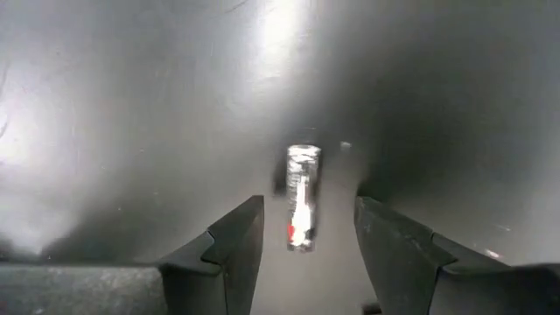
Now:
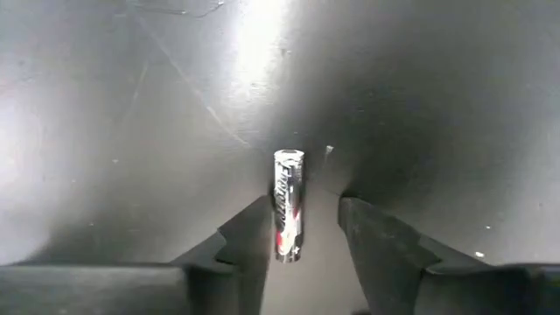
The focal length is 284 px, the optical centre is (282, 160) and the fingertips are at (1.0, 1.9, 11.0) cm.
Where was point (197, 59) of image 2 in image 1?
[218, 56]
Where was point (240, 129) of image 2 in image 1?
[256, 124]
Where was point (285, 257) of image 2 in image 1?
[298, 248]
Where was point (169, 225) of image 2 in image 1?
[186, 212]
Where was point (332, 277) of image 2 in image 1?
[342, 268]
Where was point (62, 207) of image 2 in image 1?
[93, 193]
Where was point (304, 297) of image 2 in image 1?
[314, 285]
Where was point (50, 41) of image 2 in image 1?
[82, 37]
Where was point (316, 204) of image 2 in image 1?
[331, 198]
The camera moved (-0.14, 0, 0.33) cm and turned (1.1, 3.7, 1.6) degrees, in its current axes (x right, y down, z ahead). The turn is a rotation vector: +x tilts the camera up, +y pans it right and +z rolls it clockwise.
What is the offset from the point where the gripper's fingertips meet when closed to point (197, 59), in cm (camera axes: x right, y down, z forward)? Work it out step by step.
Match in image 1: (218, 56)
Lens distortion: small
Without the rotation = (218, 56) rotated by (-1.1, -3.7, -1.6) degrees = (196, 63)
Parallax in y = 63 - 59 = 4 px, too small to triangulate
Estimated depth ≈ 9.5 cm
Right of the camera = (x - centre x) × depth / focal length = (197 - 282) × 9.5 / 284 = -2.8 cm
Down from the camera = (y - centre y) × depth / focal length = (59 - 160) × 9.5 / 284 = -3.4 cm
From the fingertips = (right, down, depth) - fingertips = (-2.8, -3.4, 9.5) - (1.0, 1.9, 11.0) = (-3.8, -5.3, -1.5) cm
Between the fingers? no
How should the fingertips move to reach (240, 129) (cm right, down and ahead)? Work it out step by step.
Match in image 1: (256, 124)
Lens distortion: small
Without the rotation = (256, 124) rotated by (-1.1, -3.7, -1.6) degrees = (237, 130)
Parallax in x = 237 - 240 = -3 px, too small to triangulate
Estimated depth ≈ 9.9 cm
Right of the camera = (x - centre x) × depth / focal length = (240 - 282) × 9.9 / 284 = -1.5 cm
Down from the camera = (y - centre y) × depth / focal length = (129 - 160) × 9.9 / 284 = -1.1 cm
From the fingertips = (right, down, depth) - fingertips = (-1.5, -1.1, 9.9) - (1.0, 1.9, 11.0) = (-2.5, -3.0, -1.1) cm
Between the fingers? no
